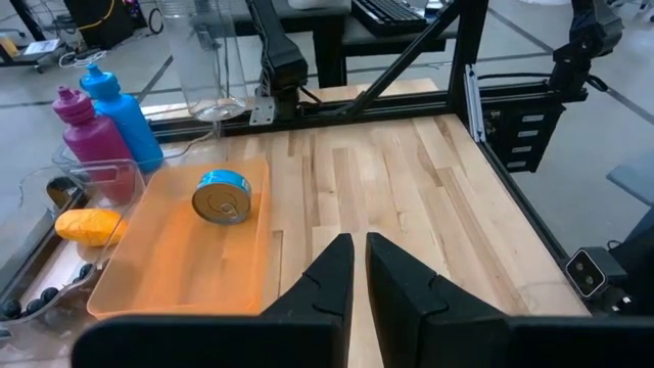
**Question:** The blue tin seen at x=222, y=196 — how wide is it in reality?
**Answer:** About 83 mm.

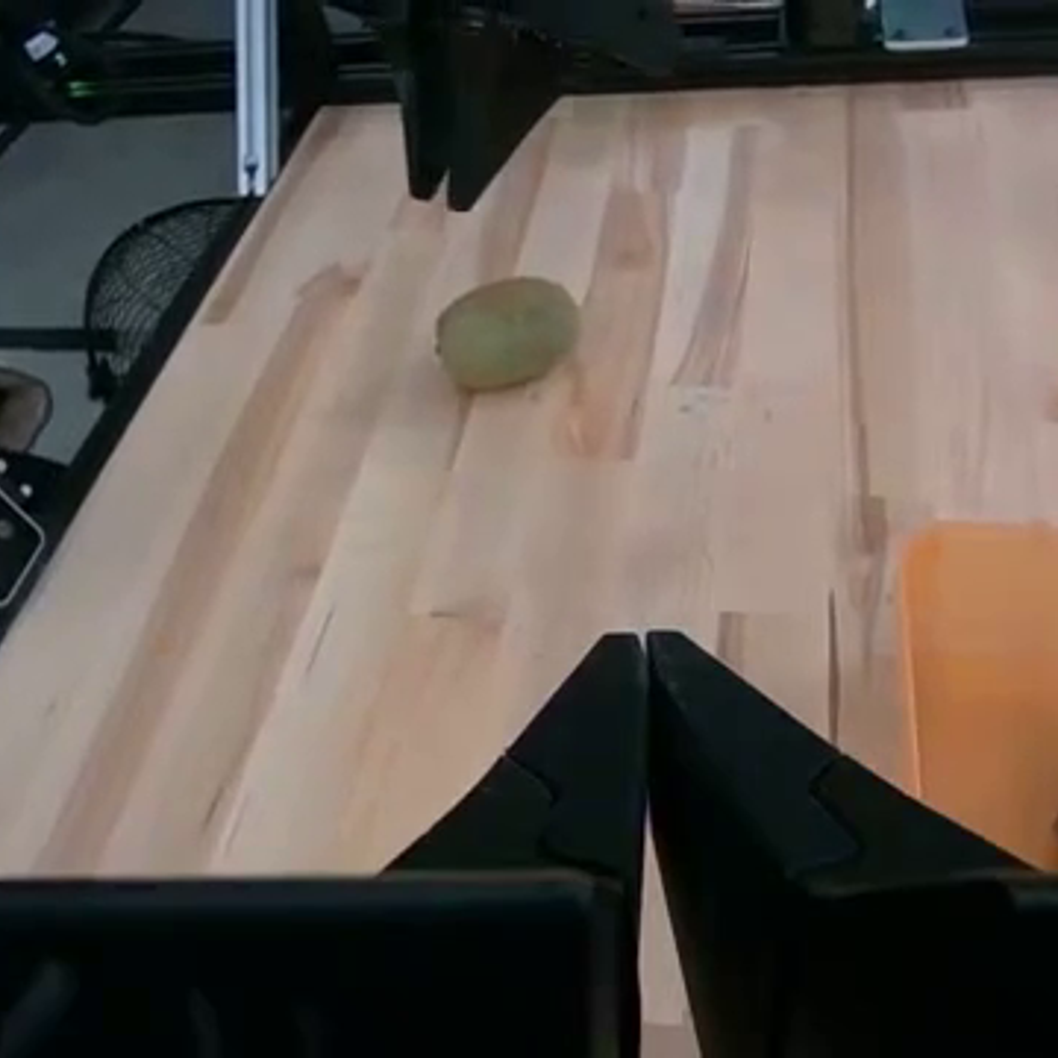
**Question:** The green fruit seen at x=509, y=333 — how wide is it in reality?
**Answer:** About 52 mm.

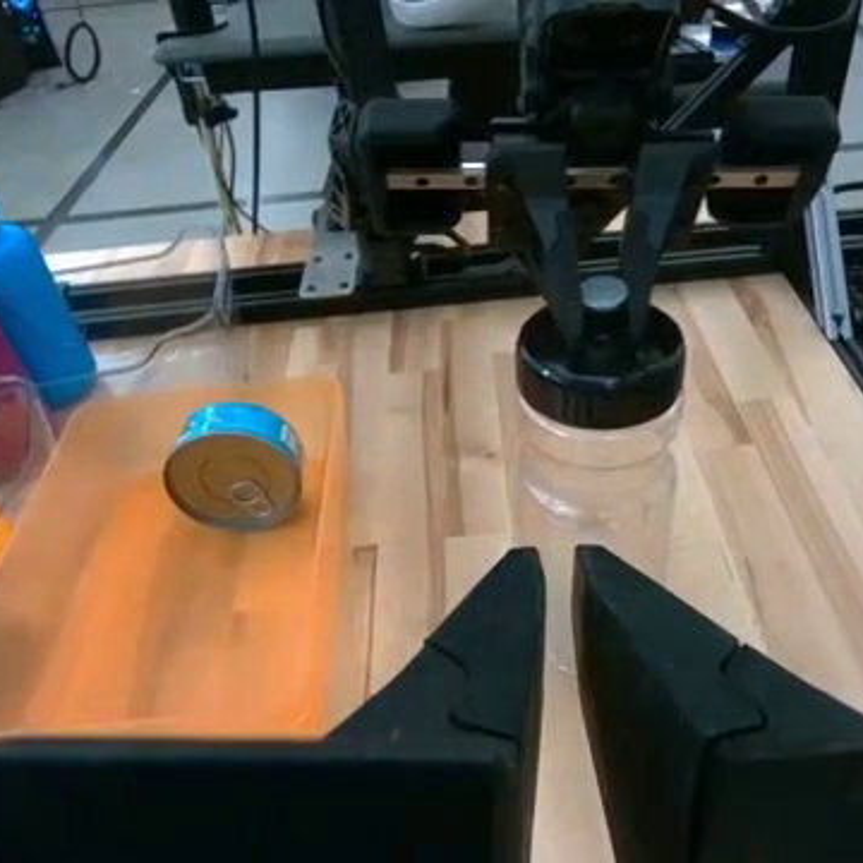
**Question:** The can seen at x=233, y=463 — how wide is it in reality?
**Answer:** About 81 mm.

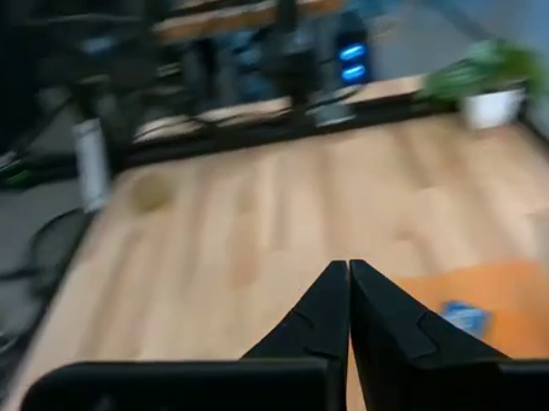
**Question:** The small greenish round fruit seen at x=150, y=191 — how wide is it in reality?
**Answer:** About 61 mm.

